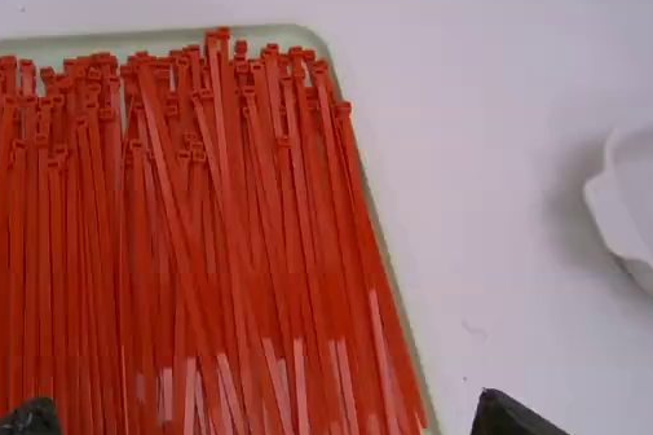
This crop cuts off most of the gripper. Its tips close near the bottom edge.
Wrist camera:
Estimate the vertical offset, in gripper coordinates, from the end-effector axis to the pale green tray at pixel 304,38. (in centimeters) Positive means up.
3.9
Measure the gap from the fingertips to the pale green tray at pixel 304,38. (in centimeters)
35.5
